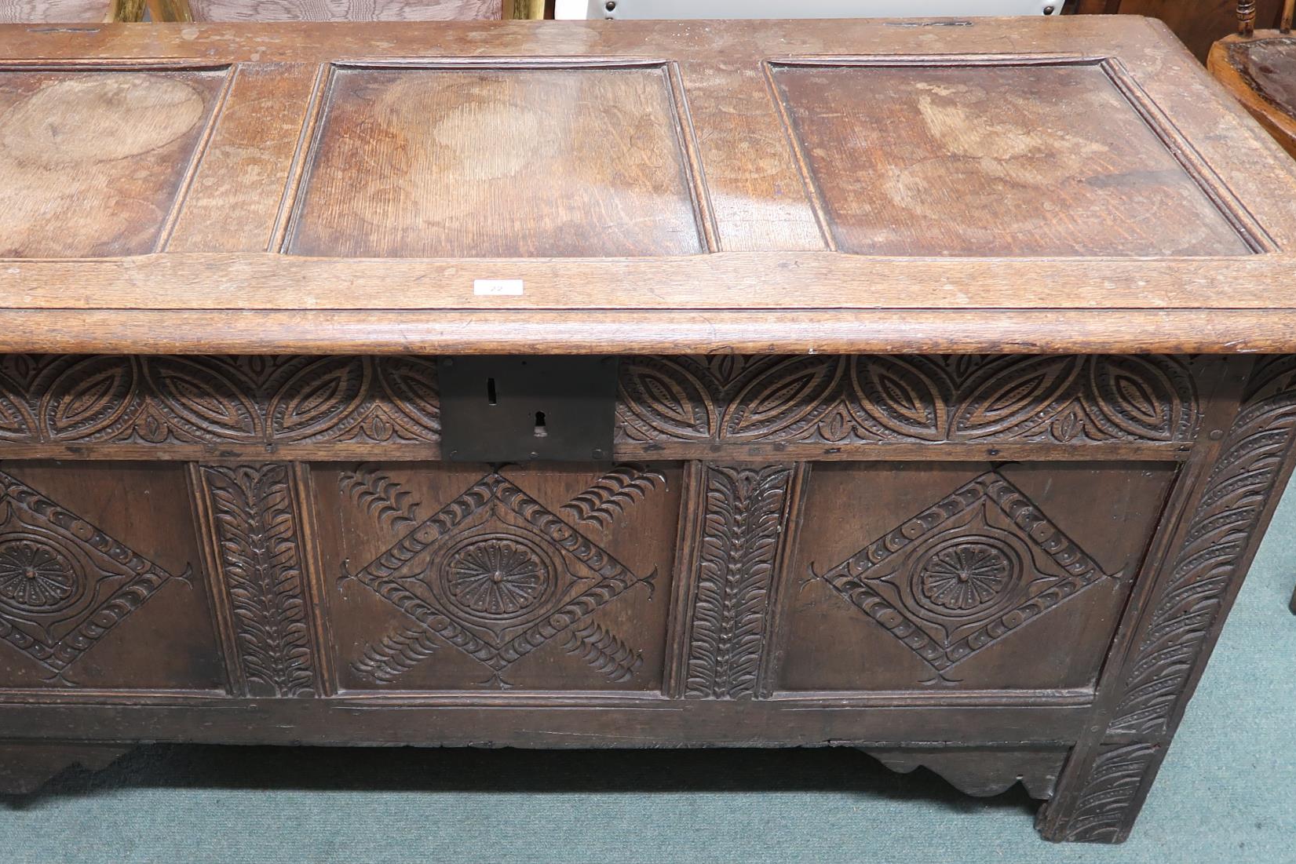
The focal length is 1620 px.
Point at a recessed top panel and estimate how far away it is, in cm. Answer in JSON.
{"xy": [994, 163], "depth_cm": 132.5}
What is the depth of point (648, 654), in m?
1.396
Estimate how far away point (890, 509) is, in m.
1.283
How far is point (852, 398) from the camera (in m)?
1.197
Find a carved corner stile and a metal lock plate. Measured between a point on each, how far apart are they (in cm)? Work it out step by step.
Carved corner stile: pixel (1188, 599), depth ≈ 133.0 cm
Metal lock plate: pixel (527, 407), depth ≈ 120.0 cm
Offset in the image plane ≈ 56.6 cm
Depth offset = 133.0 − 120.0 = 13.0 cm
Straight-line distance = √(offset in the image plane² + depth offset²) = √(56.6² + 13.0²) = 58.1 cm
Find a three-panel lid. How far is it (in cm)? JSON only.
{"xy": [513, 195], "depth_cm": 129.1}
